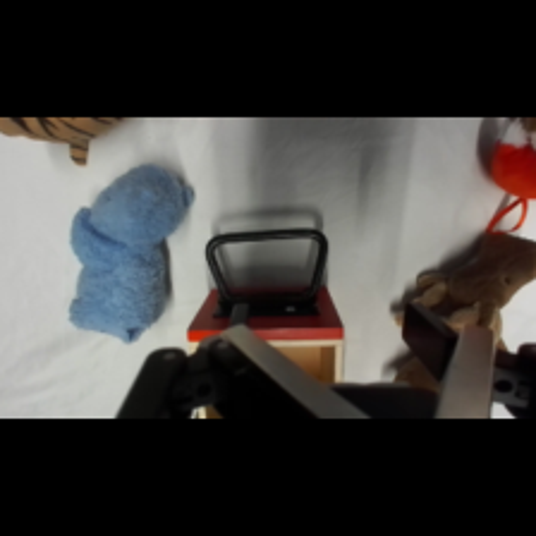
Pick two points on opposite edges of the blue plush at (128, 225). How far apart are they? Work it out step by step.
Real span ≈ 13.7 cm
Edge pixels: (101, 331), (145, 165)
Span in pixels = sqrt((145 - 101)^2 + (331 - 165)^2) = 172 px
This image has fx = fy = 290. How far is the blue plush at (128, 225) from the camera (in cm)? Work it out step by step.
Distance = focal length * real span / span in pixels = 290 * 13.7 / 172 = 23.1 cm
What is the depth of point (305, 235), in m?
0.238
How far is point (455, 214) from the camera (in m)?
0.261
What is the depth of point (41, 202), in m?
0.267
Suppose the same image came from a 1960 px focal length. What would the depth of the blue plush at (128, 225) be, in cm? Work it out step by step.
Distance = focal length * real span / span in pixels = 1960 * 13.7 / 172 = 156.1 cm
